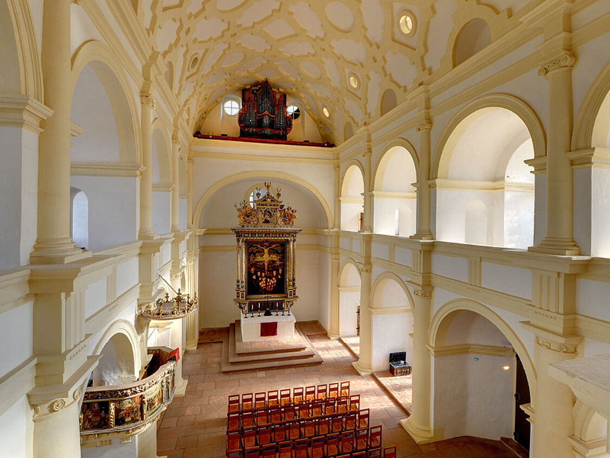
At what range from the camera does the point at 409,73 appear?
9.48 metres

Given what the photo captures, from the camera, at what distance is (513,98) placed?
20.5ft

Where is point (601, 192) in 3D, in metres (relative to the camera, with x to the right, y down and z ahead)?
(4.24, -0.53, 5.11)

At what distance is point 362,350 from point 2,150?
12.0m

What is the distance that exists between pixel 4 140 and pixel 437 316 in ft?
28.2

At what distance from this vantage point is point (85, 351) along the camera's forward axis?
161 inches

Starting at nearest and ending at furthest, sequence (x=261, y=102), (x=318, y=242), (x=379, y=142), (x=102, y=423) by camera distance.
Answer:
(x=102, y=423)
(x=379, y=142)
(x=261, y=102)
(x=318, y=242)

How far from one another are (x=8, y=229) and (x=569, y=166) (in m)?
6.95

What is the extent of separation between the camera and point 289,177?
52.1ft

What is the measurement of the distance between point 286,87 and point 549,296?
13766 millimetres

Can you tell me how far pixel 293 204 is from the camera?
18.6m

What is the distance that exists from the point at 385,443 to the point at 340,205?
9.35 m

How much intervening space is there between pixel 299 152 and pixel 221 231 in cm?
576

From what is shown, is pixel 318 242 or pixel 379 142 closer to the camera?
pixel 379 142

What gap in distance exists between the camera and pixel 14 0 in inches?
117

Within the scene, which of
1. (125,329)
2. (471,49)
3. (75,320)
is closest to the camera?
(75,320)

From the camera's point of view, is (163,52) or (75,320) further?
(163,52)

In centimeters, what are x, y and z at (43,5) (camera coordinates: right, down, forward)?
(-261, -223, 351)

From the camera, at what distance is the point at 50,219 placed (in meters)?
3.51

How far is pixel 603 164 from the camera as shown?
16.7ft

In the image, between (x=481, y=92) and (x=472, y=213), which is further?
(x=472, y=213)

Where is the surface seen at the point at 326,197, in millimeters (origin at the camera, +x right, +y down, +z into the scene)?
(983, -1451, 16292)

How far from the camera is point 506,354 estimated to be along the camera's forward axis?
895 cm
